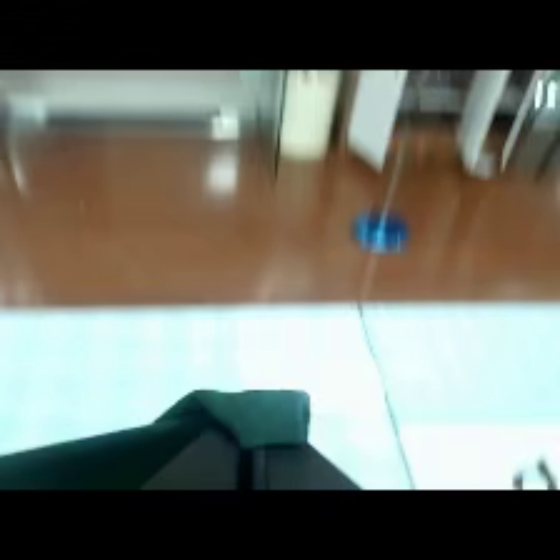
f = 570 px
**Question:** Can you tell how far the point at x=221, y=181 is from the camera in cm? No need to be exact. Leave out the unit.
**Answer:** 118

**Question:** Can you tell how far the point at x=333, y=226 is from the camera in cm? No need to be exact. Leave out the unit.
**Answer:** 110

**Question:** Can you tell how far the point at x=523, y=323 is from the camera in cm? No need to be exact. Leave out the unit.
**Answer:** 95

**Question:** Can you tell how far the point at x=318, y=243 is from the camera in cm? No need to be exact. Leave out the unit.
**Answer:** 106

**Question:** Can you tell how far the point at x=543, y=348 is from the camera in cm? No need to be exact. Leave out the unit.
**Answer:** 91

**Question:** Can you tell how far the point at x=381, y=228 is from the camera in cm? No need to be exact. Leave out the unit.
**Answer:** 109

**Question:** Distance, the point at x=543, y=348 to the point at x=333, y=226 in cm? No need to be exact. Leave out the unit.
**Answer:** 42

